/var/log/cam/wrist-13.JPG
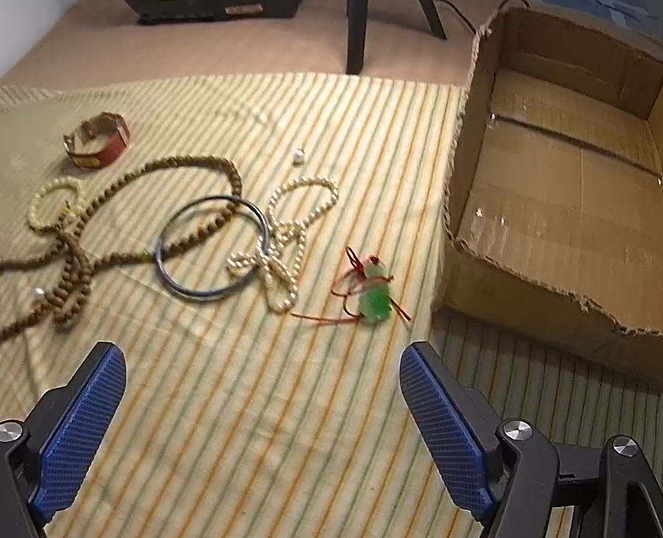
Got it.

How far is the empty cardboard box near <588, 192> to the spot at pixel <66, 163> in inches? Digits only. 16.3
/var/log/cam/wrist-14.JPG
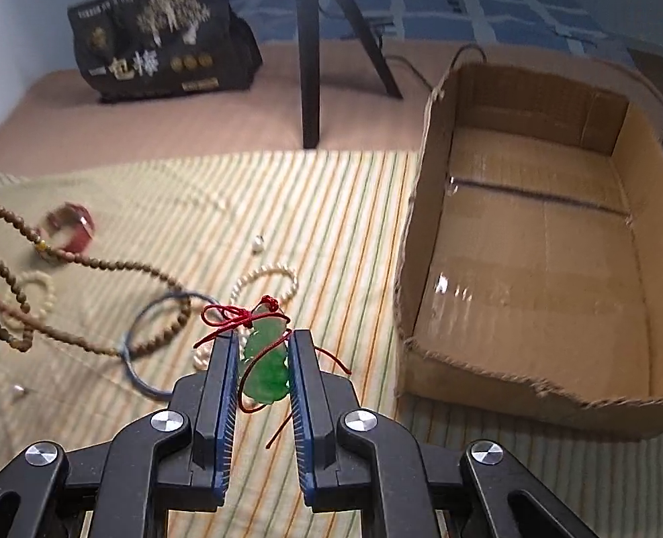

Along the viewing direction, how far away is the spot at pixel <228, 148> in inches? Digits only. 14.4
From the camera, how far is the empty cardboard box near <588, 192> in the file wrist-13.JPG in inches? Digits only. 9.3
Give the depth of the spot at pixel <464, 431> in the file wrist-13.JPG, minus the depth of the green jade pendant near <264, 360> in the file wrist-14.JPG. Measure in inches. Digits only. -1.5
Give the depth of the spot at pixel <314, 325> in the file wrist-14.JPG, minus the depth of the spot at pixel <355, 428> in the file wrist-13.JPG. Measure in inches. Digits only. 2.2
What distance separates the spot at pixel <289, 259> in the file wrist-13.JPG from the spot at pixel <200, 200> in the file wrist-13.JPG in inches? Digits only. 3.1
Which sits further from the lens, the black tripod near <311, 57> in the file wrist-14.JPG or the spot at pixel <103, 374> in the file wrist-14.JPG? black tripod near <311, 57> in the file wrist-14.JPG
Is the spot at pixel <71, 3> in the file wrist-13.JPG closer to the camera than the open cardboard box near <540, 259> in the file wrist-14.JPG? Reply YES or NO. NO.
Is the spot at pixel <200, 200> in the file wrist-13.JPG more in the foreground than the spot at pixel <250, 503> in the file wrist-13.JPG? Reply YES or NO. NO.
